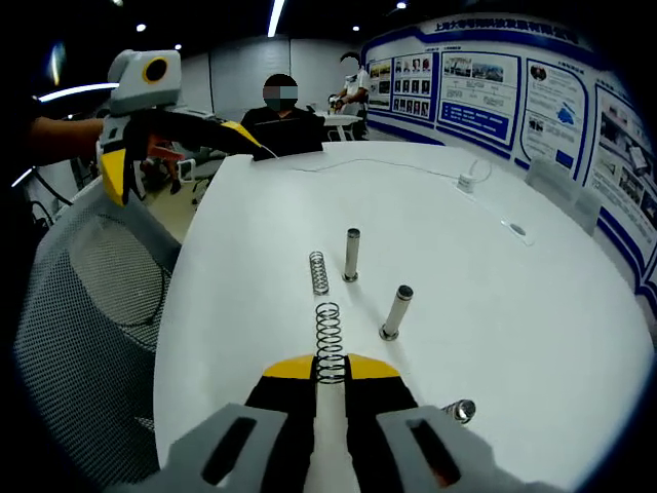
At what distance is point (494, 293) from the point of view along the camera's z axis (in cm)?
20.6

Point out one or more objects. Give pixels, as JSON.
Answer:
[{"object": "mesh chair", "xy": [83, 309]}]

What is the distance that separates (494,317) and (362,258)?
0.17 m

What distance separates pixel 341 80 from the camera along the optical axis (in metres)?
3.59

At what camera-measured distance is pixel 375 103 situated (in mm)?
3435

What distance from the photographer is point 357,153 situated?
634 millimetres

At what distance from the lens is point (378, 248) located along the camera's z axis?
0.27m

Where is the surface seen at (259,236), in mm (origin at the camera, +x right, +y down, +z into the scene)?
(-101, -25, 288)

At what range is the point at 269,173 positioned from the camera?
49.8 cm

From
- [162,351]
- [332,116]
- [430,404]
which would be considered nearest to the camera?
[430,404]

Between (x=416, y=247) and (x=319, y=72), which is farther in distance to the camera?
(x=319, y=72)

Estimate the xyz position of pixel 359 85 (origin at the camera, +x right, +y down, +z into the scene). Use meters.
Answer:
(0.322, -1.958, 1.934)

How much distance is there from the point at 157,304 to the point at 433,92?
129.00 inches

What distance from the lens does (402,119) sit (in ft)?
9.44

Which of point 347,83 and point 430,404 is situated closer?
point 430,404

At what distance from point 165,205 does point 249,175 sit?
265.5 centimetres

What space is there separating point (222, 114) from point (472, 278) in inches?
194.51

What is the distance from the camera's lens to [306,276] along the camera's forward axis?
0.759 ft
